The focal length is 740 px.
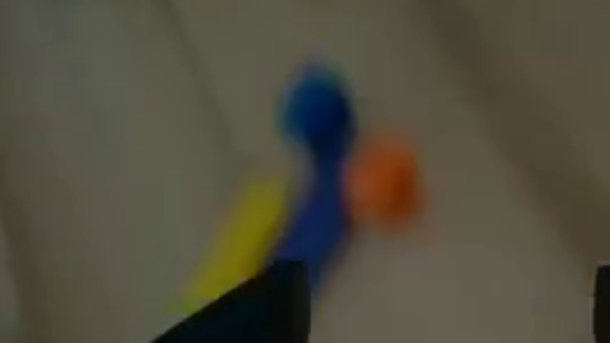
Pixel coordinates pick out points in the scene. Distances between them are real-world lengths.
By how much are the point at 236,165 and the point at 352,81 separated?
0.246ft

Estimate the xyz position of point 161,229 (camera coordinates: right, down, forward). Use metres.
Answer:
(-0.072, 0.030, 0.389)

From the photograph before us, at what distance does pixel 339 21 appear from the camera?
0.41m

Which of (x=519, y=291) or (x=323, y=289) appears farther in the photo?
(x=323, y=289)

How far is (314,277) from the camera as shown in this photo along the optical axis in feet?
1.11

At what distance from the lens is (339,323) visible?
0.34 meters

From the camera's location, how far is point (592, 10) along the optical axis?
36.0 centimetres

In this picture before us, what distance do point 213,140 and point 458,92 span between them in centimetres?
13.2

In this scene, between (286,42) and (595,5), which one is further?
(286,42)

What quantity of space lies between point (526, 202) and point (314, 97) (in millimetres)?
111

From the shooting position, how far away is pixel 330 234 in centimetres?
34.3

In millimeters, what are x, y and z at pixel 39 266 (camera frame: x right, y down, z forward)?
(-137, 49, 405)

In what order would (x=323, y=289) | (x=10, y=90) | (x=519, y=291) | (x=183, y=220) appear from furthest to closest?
1. (x=10, y=90)
2. (x=183, y=220)
3. (x=323, y=289)
4. (x=519, y=291)

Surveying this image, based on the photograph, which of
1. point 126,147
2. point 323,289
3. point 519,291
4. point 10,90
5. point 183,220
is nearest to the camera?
point 519,291

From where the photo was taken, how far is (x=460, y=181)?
1.138 ft

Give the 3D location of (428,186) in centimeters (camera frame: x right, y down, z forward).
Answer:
(6.0, 0.7, 35.1)

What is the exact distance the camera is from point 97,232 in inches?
15.85

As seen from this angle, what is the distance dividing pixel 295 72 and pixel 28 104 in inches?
6.53

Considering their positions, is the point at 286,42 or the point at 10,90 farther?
the point at 10,90

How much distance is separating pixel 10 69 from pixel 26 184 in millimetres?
83

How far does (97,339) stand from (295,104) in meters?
0.15

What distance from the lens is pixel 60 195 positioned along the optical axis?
42.0 centimetres

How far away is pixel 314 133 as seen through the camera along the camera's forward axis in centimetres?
35.6
